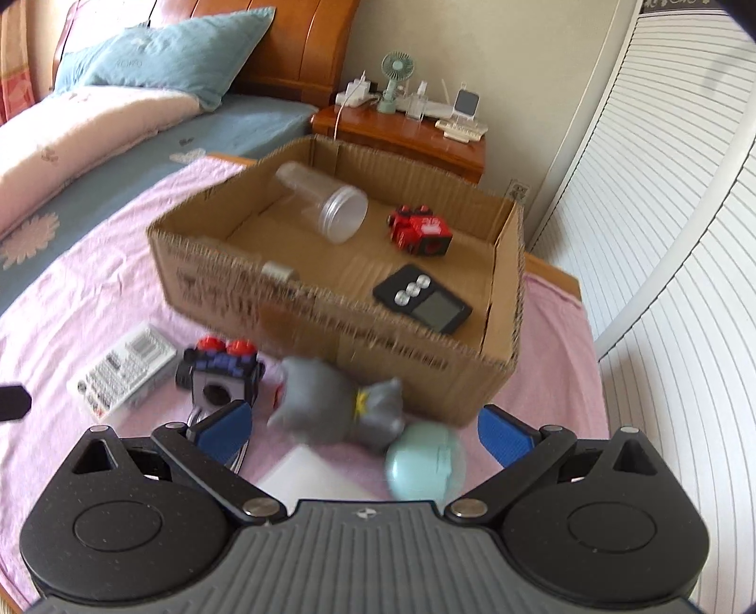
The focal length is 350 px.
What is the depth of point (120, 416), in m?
0.19
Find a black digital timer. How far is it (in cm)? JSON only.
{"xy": [410, 293], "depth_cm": 27.7}
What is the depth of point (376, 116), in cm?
89.7
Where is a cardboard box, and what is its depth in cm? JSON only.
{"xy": [442, 378], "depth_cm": 19.6}
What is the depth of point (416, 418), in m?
0.23
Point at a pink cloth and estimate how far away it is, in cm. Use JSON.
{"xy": [100, 288], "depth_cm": 25.4}
